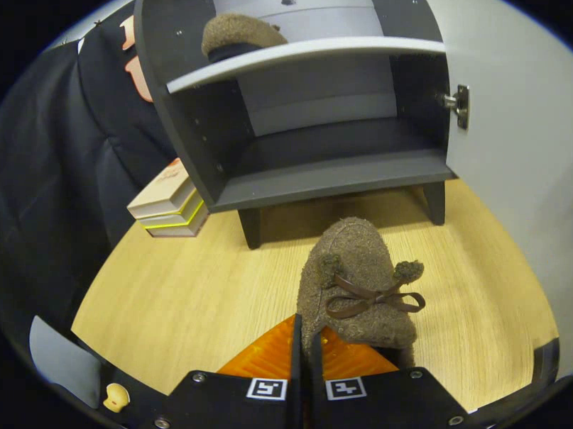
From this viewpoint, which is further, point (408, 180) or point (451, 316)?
point (408, 180)

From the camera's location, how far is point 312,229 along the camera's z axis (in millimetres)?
334

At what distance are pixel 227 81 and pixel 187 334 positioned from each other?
0.438 meters

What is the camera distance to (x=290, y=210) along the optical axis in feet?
1.280

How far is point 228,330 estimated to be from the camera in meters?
0.222

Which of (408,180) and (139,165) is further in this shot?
(139,165)

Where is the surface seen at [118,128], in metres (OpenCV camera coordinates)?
(-0.636, -0.374, 0.649)

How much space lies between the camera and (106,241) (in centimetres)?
67.4

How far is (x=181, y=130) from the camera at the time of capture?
216 millimetres

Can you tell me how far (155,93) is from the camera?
0.175 m

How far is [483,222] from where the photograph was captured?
243 mm

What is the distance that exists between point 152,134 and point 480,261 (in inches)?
36.46

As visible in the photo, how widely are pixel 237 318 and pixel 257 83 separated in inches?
17.68

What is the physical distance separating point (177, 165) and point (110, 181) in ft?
1.523

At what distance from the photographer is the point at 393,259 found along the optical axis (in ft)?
0.810

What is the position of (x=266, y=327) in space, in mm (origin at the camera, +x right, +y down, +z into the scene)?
(-23, 134, 216)

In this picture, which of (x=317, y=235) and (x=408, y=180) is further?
(x=317, y=235)
